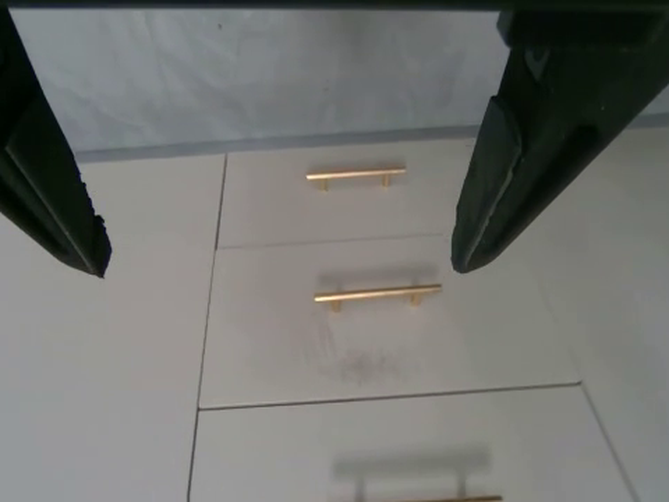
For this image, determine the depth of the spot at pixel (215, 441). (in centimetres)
44.9 centimeters.
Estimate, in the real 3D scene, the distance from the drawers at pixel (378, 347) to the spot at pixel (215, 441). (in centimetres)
20.0 centimeters.
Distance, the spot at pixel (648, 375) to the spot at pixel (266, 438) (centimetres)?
40.4 centimeters.
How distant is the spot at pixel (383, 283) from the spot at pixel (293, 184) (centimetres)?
24.9 centimeters.
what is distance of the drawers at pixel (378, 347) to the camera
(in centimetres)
52.0 centimeters.
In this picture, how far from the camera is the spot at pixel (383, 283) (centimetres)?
58.8 centimeters.
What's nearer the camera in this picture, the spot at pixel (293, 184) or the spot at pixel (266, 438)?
The spot at pixel (266, 438).
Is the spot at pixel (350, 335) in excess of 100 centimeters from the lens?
No.
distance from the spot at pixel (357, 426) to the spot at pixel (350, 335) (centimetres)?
10.7 centimeters.
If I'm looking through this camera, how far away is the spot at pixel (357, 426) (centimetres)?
46.0 centimeters.
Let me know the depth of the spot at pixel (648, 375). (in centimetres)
49.4 centimeters.
